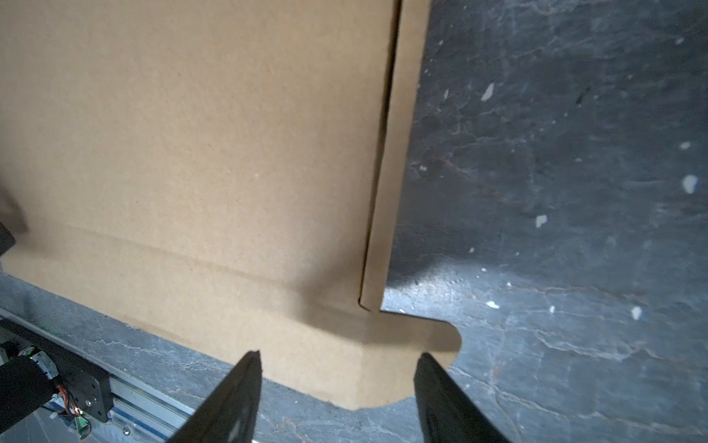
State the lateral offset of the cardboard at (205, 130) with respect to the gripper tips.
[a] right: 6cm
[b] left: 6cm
b
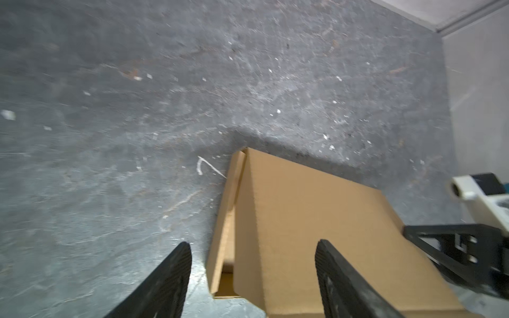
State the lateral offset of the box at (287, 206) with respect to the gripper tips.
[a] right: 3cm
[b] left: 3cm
a
